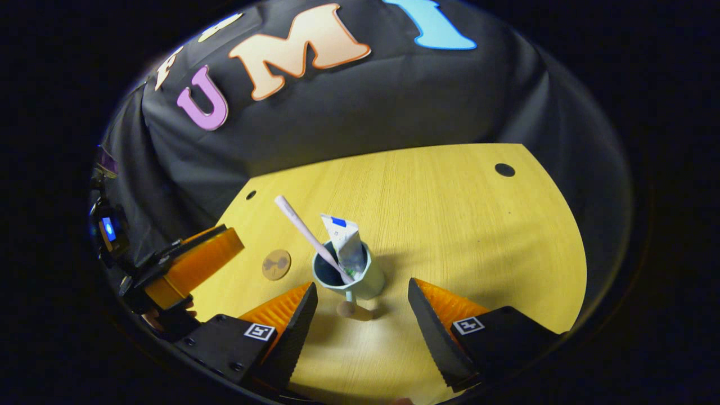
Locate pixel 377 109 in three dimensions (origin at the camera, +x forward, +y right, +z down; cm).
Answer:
(42.2, 4.4, -30.1)

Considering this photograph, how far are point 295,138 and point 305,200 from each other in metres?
0.25

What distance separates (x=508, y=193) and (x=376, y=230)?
0.999 feet

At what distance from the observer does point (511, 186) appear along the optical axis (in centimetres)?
30.2

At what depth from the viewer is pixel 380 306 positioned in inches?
8.82

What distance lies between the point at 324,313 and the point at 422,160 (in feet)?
1.47

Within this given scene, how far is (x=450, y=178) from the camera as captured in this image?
0.37m

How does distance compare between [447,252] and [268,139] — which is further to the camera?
[268,139]

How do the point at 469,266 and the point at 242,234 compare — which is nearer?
the point at 469,266

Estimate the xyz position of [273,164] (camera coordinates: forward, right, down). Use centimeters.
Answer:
(61.5, -33.2, -18.5)

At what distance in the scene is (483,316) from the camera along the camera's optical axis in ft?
0.21

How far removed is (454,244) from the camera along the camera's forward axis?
0.26 metres

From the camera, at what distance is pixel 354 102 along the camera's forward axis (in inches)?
16.20

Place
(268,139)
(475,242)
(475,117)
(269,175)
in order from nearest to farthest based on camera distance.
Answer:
1. (475,242)
2. (475,117)
3. (268,139)
4. (269,175)

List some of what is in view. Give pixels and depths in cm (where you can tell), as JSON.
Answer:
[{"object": "pale green cup", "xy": [360, 281], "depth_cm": 17.9}, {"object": "white toothbrush", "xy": [306, 230]}, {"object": "white toothpaste tube", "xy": [345, 244]}, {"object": "wooden desktop", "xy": [450, 225], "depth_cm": 28.9}, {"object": "round brown coaster", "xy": [275, 264], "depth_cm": 33.0}]

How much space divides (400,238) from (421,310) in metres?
0.21

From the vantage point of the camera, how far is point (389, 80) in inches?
13.74

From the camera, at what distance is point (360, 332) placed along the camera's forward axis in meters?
0.20
